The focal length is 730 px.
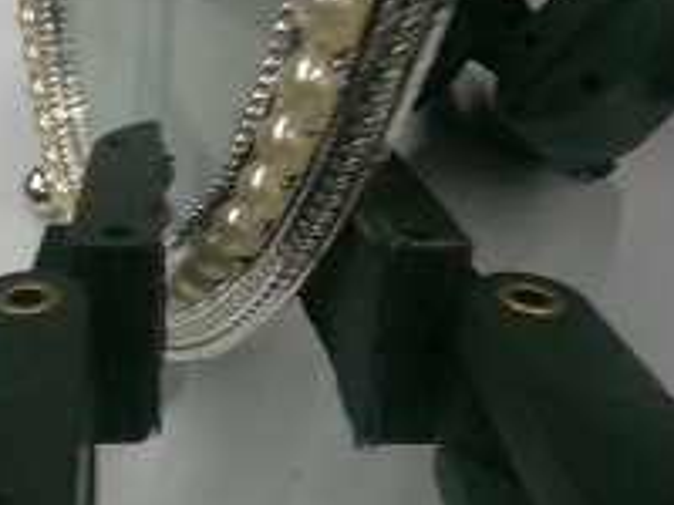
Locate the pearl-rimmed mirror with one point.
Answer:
(318, 31)

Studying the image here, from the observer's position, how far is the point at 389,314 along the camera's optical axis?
0.083 m

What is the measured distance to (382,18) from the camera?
0.233 ft

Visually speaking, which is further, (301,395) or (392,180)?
(301,395)

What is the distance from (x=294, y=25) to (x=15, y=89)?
156 millimetres

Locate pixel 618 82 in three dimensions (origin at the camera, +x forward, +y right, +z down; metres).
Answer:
(0.119, 0.041, -0.026)

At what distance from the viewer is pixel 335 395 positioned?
0.484 feet

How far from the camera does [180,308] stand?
96 millimetres

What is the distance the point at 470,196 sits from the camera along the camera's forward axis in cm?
17.6

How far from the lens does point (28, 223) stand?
0.564 feet

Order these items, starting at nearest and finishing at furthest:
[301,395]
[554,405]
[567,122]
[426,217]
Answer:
[554,405], [426,217], [567,122], [301,395]

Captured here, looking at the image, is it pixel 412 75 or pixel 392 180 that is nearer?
pixel 412 75

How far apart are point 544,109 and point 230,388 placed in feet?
0.254

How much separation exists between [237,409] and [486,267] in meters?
0.061

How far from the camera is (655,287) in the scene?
6.38 inches

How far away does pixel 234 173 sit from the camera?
3.41 inches

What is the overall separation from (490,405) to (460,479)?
13mm

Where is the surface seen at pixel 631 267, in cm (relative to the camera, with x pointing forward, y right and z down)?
(16.5, 5.9, 0.3)
